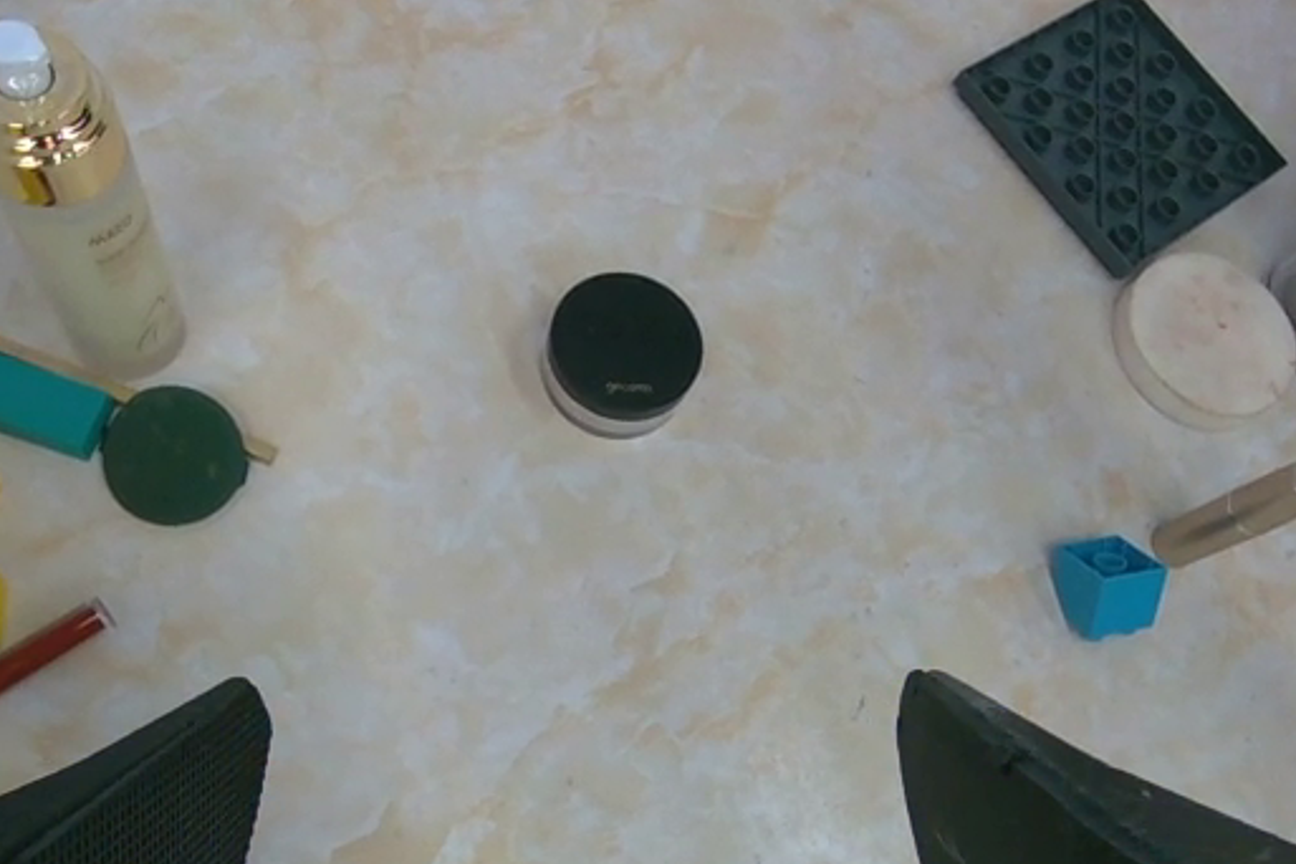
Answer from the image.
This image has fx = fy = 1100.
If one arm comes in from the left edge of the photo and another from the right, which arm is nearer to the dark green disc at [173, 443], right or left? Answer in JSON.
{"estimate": "left"}
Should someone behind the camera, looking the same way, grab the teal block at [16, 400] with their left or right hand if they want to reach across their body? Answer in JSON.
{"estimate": "right"}
